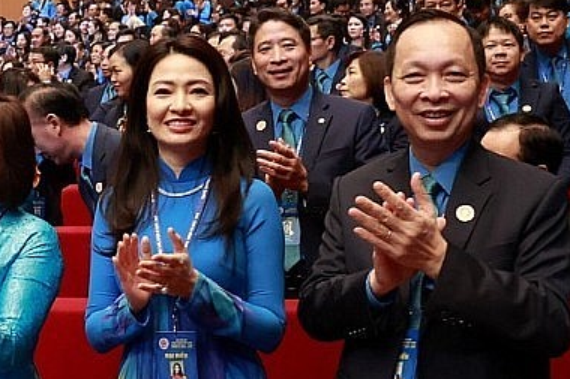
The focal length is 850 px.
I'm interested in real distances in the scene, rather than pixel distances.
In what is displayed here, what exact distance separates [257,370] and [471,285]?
19.0 inches

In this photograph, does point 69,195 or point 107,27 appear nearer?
point 69,195

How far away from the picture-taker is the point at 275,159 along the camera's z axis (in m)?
1.96

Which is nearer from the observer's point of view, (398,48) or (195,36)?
(398,48)

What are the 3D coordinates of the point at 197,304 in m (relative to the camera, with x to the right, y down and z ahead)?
(-0.14, 0.18, 1.32)

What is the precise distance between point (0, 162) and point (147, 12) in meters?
8.88

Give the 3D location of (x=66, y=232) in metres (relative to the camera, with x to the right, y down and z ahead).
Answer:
(-0.69, 0.14, 2.69)

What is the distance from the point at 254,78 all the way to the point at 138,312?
1.79 m

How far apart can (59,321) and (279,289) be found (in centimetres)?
78

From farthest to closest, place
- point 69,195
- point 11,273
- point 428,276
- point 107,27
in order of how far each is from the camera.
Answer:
point 107,27
point 69,195
point 11,273
point 428,276

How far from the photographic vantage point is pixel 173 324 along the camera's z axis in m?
1.43

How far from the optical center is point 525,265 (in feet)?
4.06

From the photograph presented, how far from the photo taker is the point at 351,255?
134 centimetres

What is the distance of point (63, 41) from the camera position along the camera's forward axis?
358 inches

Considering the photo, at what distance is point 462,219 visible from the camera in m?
1.26

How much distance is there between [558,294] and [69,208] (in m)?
2.64

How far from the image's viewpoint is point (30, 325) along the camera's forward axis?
4.74 ft

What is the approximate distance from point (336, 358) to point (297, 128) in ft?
2.68

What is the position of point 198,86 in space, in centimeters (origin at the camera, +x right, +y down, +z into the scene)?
(-15, -18, 150)

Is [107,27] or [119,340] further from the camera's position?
[107,27]

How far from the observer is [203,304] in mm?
1322

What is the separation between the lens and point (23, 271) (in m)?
1.49

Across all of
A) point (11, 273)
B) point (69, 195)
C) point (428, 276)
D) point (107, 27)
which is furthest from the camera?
point (107, 27)
